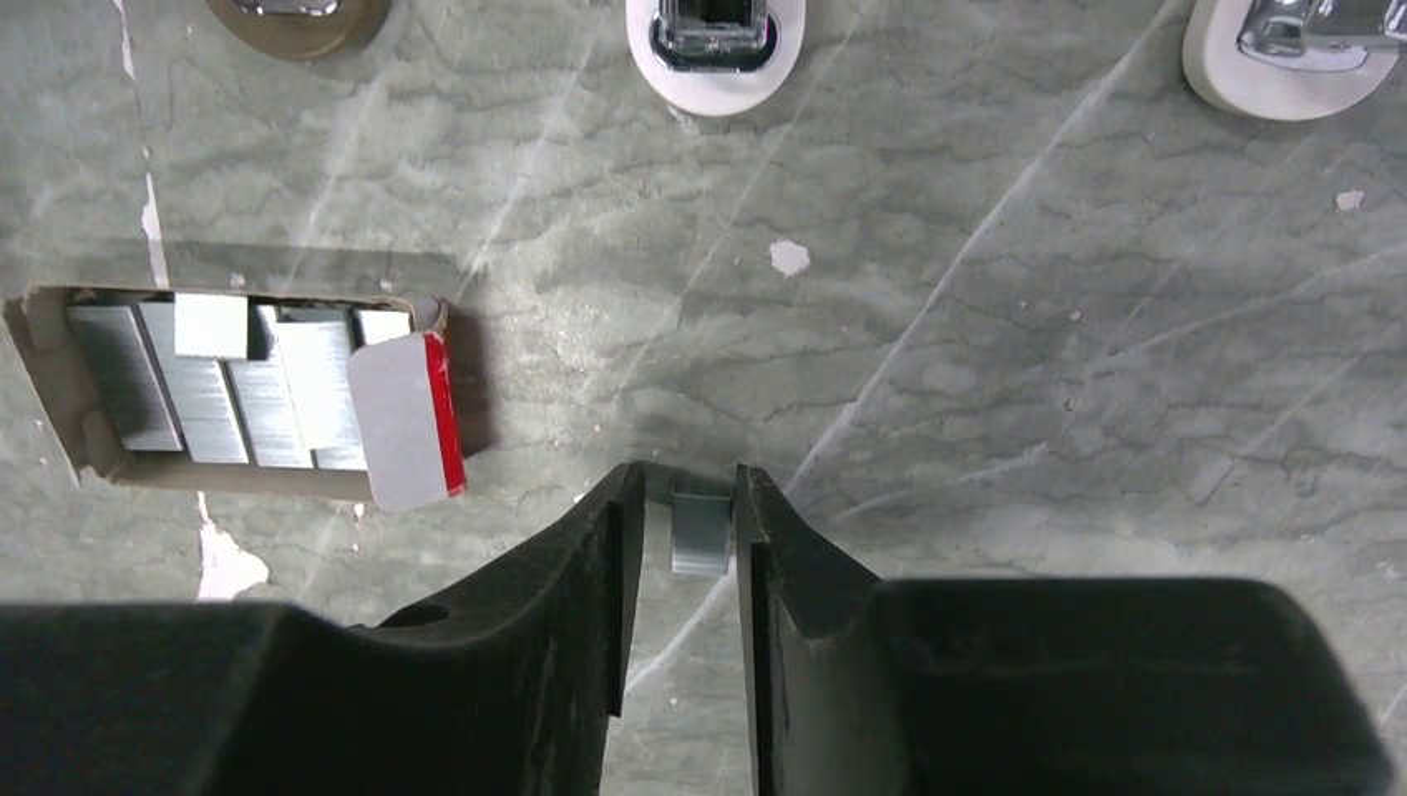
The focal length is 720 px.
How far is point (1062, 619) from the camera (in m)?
0.034
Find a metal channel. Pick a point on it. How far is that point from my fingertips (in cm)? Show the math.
Where the fingertips would meet: pixel (688, 485), depth ≈ 14.9 cm
Metal channel: pixel (105, 327), depth ≈ 13.2 cm
Forward = object depth − fingertip depth = 13.2 − 14.9 = -1.7 cm
Right of the fingertips ≈ -10.7 cm
Down from the fingertips ≈ -3.1 cm
Distance = √(forward² + right² + down²) = √((-1.7)² + (-10.7)² + (-3.1)²) = 11.3 cm
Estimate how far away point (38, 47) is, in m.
0.120
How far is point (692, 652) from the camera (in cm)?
17.3
